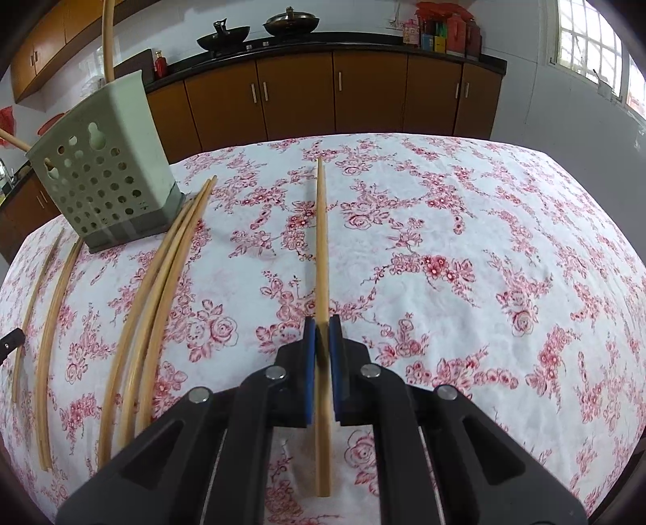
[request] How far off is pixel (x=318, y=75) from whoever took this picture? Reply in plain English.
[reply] It's 98.0 cm away.
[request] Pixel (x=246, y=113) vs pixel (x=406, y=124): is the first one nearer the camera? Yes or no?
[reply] yes
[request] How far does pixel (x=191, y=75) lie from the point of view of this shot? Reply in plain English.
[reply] It's 83.1 cm away.
